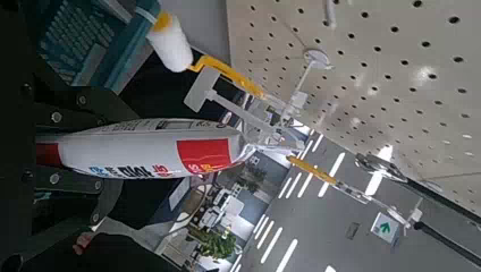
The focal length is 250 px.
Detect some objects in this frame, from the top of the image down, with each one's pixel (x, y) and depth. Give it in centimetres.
teal plastic basket: [75, 36], 37.1 cm
white foam paint roller: [167, 37], 27.7 cm
white pegboard hook: [314, 58], 30.5 cm
yellow handled tool: [221, 67], 30.5 cm
white pegboard: [405, 77], 25.7 cm
yellow handled tool: [294, 160], 43.2 cm

